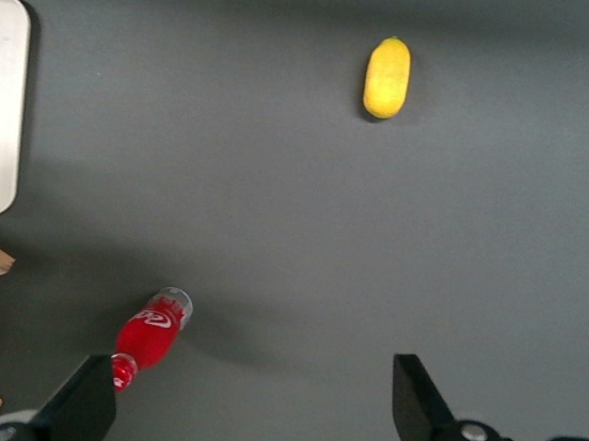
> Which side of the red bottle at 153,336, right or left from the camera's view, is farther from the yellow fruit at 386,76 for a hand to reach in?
Left.
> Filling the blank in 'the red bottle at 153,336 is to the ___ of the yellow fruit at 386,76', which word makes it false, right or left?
Right.
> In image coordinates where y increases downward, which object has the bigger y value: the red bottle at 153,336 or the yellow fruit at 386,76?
The red bottle.
